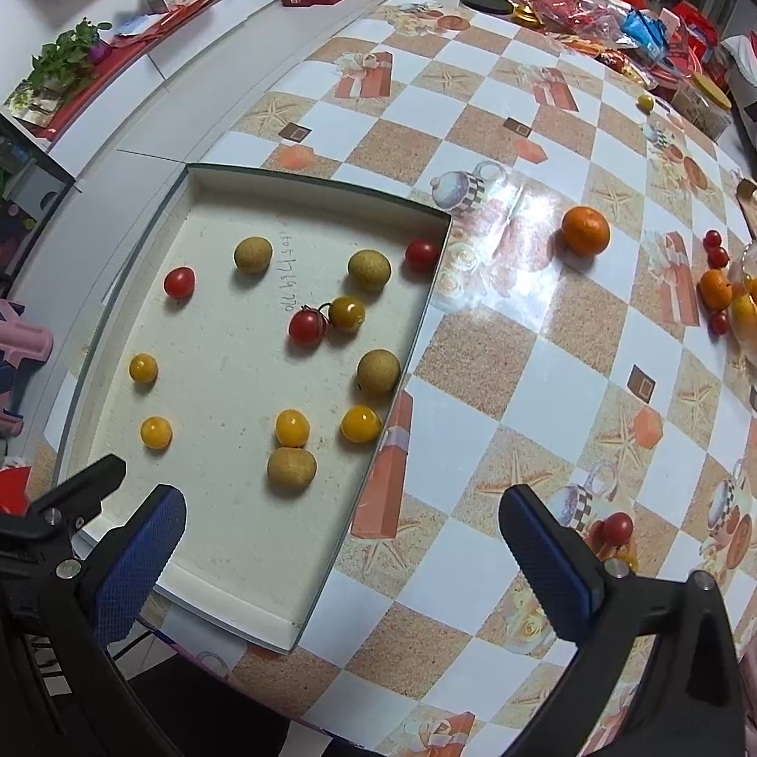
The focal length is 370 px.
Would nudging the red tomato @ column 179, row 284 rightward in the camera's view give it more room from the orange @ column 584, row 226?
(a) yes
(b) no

(b)

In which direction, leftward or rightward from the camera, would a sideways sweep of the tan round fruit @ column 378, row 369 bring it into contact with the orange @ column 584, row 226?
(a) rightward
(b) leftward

(a)

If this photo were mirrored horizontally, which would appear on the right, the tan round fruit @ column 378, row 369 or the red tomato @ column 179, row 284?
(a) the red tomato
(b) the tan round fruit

(a)

